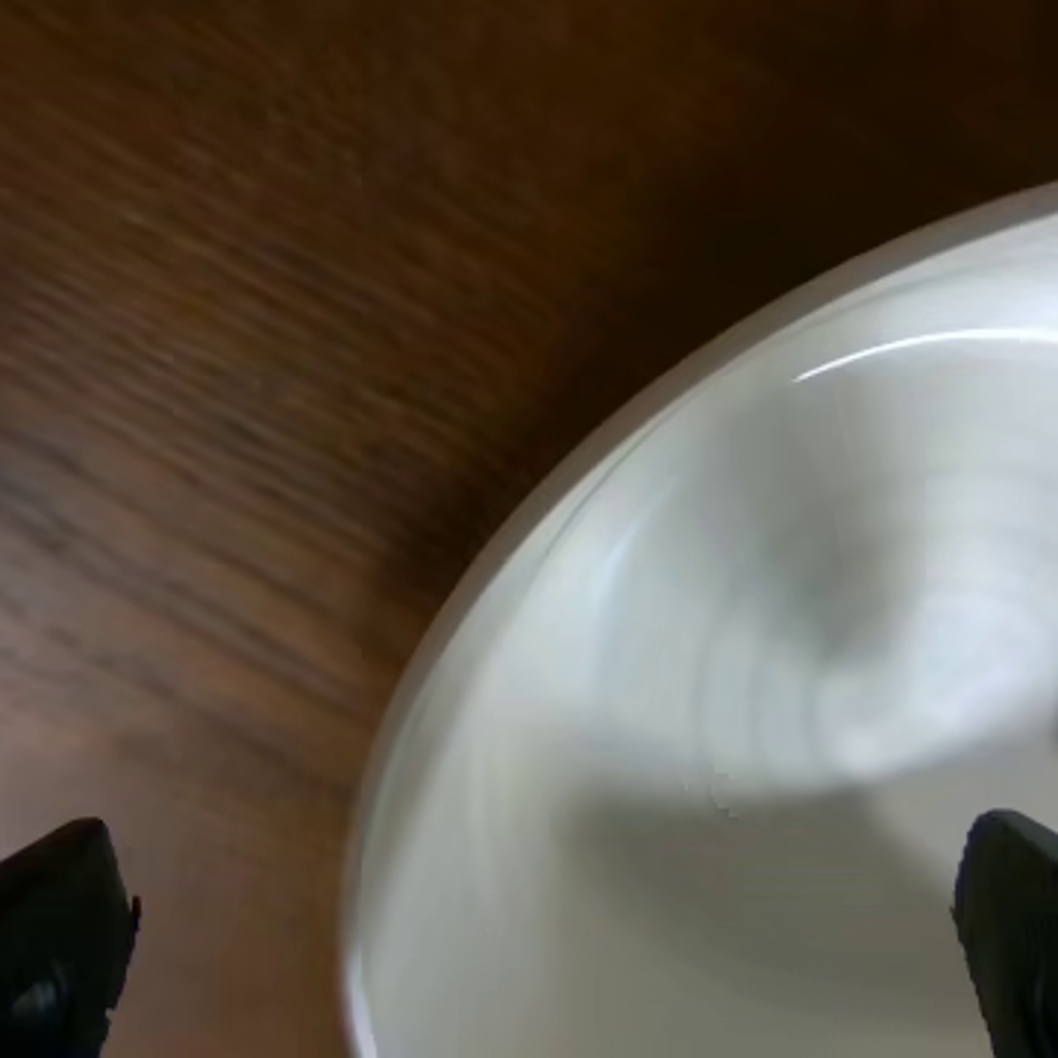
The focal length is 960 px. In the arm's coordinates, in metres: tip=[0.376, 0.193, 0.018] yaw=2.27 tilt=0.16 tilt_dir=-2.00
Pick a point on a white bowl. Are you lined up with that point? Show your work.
White bowl: pixel (1015, 542)
Where the gripper would land: (559, 744)
Error right in the picture ≈ 0.052 m
Error up in the picture ≈ 0.027 m
Picture right, in the arm's axes = (cos(yaw), sin(yaw)) = (cos(2.27), sin(2.27)) = (-0.644, 0.765)
Picture up, in the arm's axes = (-sin(yaw), cos(yaw)) = (-0.765, -0.644)
Move = error right * picture right + error up * picture up = 0.052 * (-0.644, 0.765) + 0.027 * (-0.765, -0.644) = (-0.054, 0.022) m
New position = tip + move = (0.376, 0.193) + (-0.054, 0.022) = (0.322, 0.215) m
Length of the move = sqrt((-0.054)^2 + 0.022^2) = 0.058 m
Lined up (within 0.02 m)? 0.058 >= 0.02, so no
